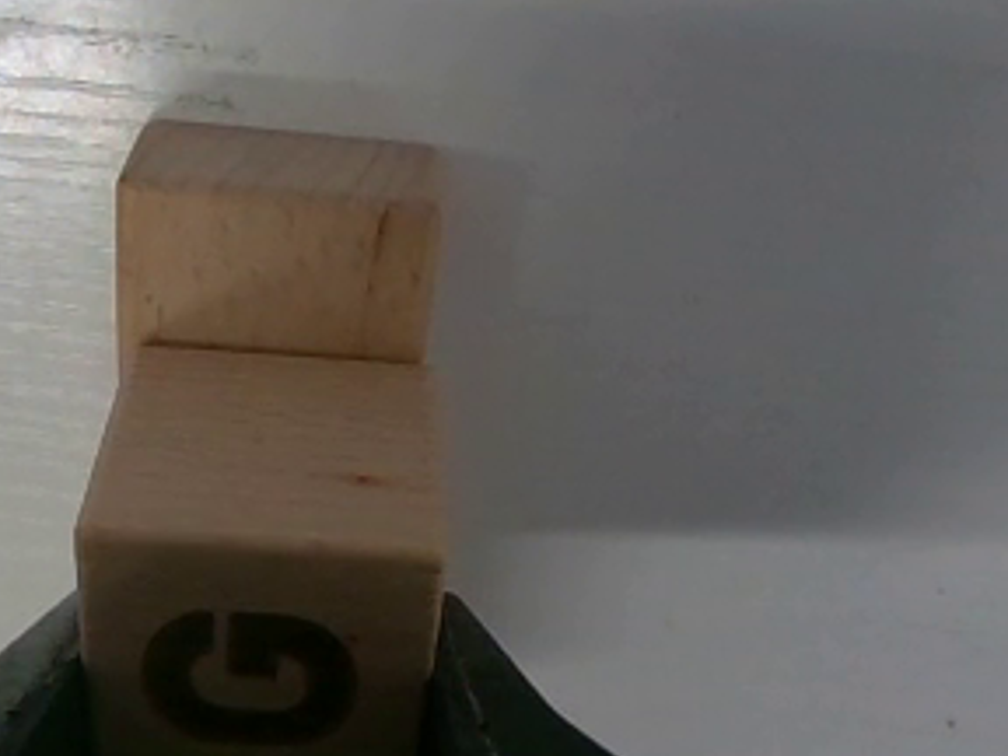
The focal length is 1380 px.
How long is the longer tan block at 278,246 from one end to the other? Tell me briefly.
Maybe 3.0 centimetres.
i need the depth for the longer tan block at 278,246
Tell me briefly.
Around 12.8 centimetres.
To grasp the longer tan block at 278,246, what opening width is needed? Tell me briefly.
It measures about 2.1 centimetres.
